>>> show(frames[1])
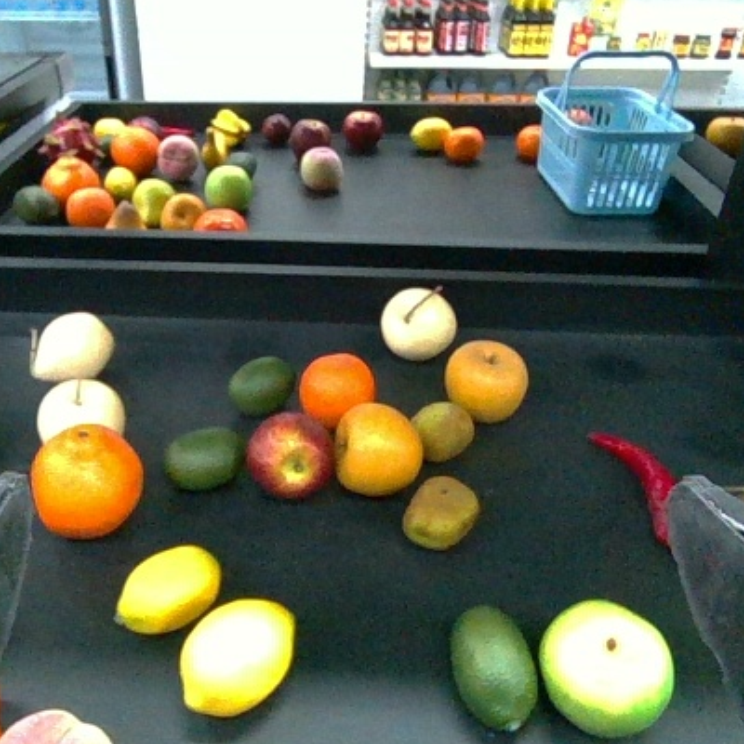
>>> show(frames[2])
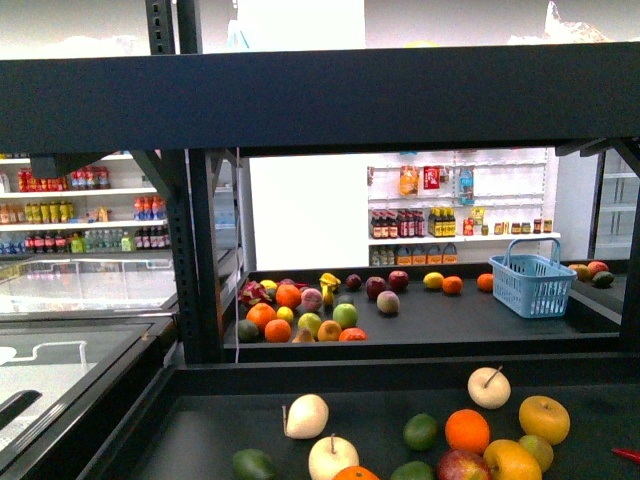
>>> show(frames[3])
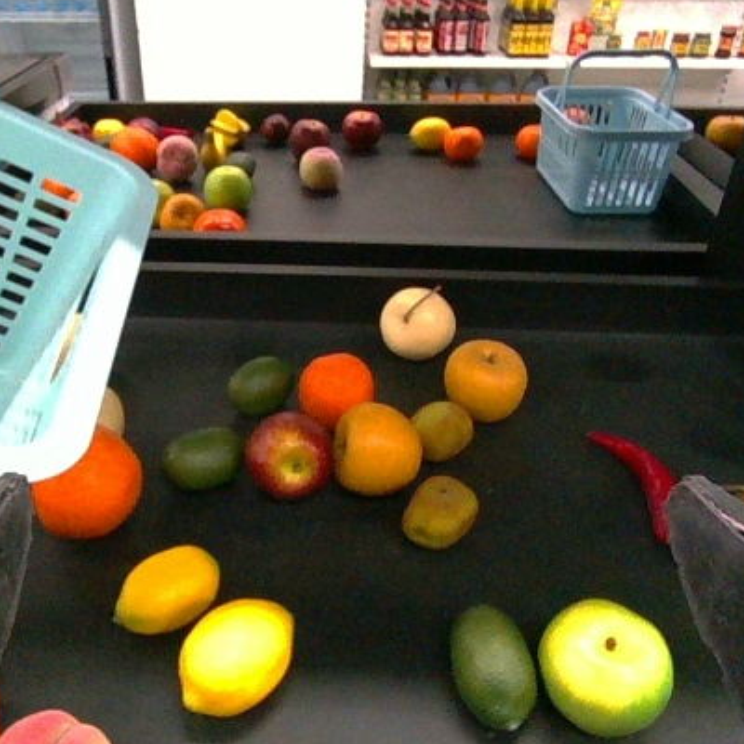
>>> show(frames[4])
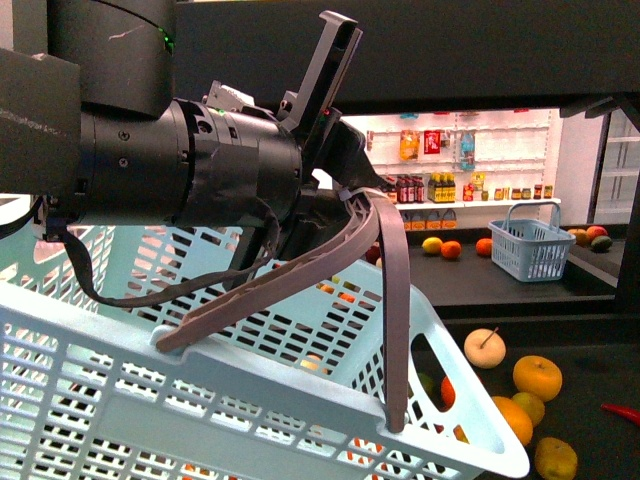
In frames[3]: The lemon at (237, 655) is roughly 8.0 centimeters across.
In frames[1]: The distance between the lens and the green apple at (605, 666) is 48.2 centimeters.
